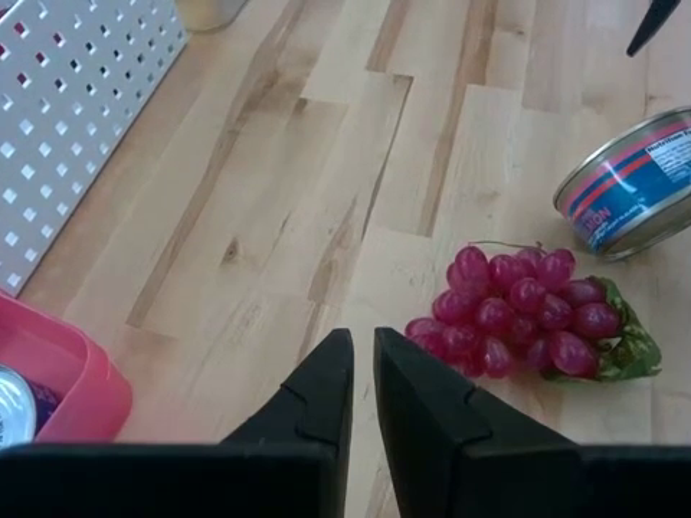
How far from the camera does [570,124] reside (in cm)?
35.8

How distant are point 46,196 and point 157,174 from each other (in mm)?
78

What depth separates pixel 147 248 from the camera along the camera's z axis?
31.9 cm

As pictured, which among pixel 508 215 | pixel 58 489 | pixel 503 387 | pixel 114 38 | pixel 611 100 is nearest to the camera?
pixel 58 489

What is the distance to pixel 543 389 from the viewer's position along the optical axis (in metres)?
0.259

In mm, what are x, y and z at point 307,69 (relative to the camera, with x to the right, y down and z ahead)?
(-34, -165, 406)

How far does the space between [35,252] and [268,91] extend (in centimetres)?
22.0

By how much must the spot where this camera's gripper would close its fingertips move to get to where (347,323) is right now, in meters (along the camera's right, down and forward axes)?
(-0.003, 0.019, 0.175)

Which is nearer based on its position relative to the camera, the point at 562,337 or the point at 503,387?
the point at 562,337

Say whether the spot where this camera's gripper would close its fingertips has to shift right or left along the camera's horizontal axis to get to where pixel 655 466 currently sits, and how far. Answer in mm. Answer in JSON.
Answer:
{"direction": "right", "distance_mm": 19}

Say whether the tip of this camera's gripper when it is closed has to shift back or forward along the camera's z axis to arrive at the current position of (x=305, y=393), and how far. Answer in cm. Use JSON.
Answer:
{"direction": "back", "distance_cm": 3.8}

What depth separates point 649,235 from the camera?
0.264m

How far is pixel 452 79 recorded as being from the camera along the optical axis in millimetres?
390

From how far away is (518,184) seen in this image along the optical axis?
0.332 metres

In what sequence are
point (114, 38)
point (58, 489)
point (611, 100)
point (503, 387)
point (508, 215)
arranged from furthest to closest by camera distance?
point (611, 100)
point (114, 38)
point (508, 215)
point (503, 387)
point (58, 489)

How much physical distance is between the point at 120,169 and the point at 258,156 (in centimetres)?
11.0

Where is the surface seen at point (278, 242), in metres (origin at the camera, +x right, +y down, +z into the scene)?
(-0.046, -0.011, 0.317)

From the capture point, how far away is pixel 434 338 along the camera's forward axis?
0.234 metres

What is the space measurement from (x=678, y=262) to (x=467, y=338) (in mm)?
163

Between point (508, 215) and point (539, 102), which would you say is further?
point (539, 102)

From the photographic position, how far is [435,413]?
0.067m

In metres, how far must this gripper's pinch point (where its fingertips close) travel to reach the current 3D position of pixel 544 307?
0.160

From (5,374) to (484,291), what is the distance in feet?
0.854

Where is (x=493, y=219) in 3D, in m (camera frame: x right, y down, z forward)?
(0.098, -0.026, 0.318)

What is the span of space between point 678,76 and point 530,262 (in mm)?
250

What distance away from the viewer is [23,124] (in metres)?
0.282

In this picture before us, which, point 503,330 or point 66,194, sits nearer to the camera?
point 503,330
